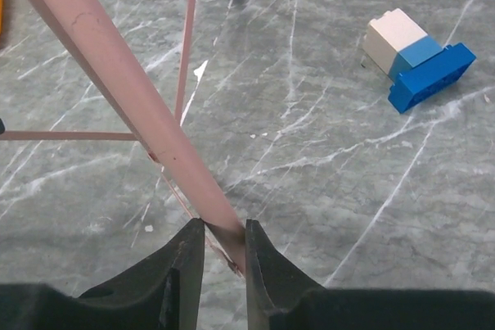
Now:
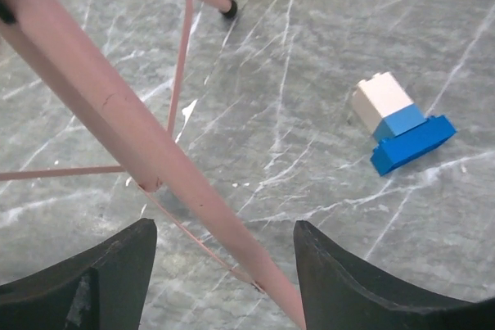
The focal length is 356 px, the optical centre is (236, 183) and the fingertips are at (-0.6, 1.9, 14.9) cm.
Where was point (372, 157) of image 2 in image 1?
[390, 95]
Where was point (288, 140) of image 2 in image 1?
[302, 88]
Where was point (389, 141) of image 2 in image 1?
[407, 73]
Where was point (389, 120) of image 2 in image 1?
[405, 53]
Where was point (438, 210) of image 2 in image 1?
[464, 140]
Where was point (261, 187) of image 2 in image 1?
[279, 136]
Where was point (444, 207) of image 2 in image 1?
[470, 137]
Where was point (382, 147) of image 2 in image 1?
[400, 81]
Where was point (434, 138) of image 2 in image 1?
[453, 66]
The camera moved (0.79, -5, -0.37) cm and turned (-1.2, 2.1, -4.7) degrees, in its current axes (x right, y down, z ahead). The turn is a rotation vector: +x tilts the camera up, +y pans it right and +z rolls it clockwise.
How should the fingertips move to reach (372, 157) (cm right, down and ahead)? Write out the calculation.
In image 1: (390, 95)
Lens distortion: small
With the camera's turn undone = (390, 95) rotated by (1.2, -2.1, 4.7) degrees = (382, 101)
Disparity in y = 101 - 157 = -56 px
Pixels from centre = 101 - 183 = -82 px
Depth = (focal length * move down - pixels from centre * move ahead) / disparity = (356 * (-5) - (-82) * (-0.37)) / (-56) = (-1780 - 30.34) / (-56) = -1810.34 / (-56) = 32.3 cm
Right of the camera = (x - centre x) * depth / focal length = (372 - 236) * 32.3 / 356 = 12.3 cm
Down from the camera = (y - centre y) * depth / focal length = (157 - 183) * 32.3 / 356 = -2.4 cm
Offset = (right, down, depth) - fingertips = (12.3, -2.4, 32.3) - (-0.6, 1.9, 14.9) = (12.9, -4.3, 17.4) cm
Is that point where the fingertips would close? no
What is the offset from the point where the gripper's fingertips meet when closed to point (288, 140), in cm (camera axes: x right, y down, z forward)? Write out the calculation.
In image 1: (302, 88)
Lens distortion: small
With the camera's turn undone = (302, 88) rotated by (1.2, -2.1, 4.7) degrees = (297, 86)
Disparity in y = 86 - 140 = -54 px
Pixels from centre = 86 - 183 = -97 px
Depth = (focal length * move down - pixels from centre * move ahead) / disparity = (356 * (-5) - (-97) * (-0.37)) / (-54) = (-1780 - 35.89) / (-54) = -1815.89 / (-54) = 33.6 cm
Right of the camera = (x - centre x) * depth / focal length = (288 - 236) * 33.6 / 356 = 4.9 cm
Down from the camera = (y - centre y) * depth / focal length = (140 - 183) * 33.6 / 356 = -4.1 cm
Offset = (right, down, depth) - fingertips = (4.9, -4.1, 33.6) - (-0.6, 1.9, 14.9) = (5.5, -6.0, 18.7) cm
Is that point where the fingertips would close? no
